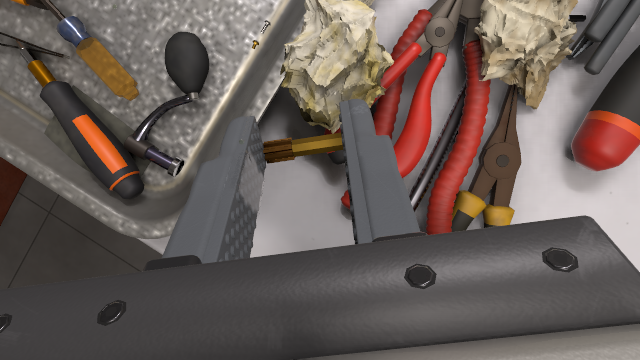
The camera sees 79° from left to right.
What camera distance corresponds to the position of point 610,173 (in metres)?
0.240

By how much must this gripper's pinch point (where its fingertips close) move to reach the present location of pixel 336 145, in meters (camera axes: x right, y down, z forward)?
(0.014, 0.006, -0.003)

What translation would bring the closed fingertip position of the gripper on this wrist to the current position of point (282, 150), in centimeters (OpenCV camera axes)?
(-0.7, 0.8, -0.2)

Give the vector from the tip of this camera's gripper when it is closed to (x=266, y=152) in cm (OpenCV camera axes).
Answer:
(-1.3, 0.9, -0.2)

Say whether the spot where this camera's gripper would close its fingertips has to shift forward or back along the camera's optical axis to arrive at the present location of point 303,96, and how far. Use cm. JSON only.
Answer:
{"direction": "forward", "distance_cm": 5.8}

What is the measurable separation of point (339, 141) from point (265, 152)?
0.095ft

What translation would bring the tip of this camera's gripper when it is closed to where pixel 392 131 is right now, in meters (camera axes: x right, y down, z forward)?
(0.051, -0.010, 0.083)

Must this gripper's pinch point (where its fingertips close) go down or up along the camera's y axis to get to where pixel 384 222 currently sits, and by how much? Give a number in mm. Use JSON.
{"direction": "down", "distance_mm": 29}

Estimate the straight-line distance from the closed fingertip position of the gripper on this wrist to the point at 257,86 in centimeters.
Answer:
9.2

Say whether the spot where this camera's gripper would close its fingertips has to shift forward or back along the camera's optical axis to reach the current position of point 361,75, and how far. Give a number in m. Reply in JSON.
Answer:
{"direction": "forward", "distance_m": 0.053}

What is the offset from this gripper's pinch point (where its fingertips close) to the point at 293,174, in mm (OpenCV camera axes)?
(-10, 16, 103)

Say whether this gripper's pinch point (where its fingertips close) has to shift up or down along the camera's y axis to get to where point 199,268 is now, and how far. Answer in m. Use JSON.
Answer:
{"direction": "down", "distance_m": 0.035}

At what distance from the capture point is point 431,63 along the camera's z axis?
21.5cm

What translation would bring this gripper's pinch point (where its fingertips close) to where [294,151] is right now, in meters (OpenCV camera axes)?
(-0.003, 0.008, -0.001)

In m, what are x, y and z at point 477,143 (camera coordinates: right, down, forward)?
(0.090, -0.021, 0.221)

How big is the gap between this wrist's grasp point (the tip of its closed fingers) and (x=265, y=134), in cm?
10.6

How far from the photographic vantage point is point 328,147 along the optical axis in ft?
0.489

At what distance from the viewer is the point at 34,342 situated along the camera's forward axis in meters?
0.061
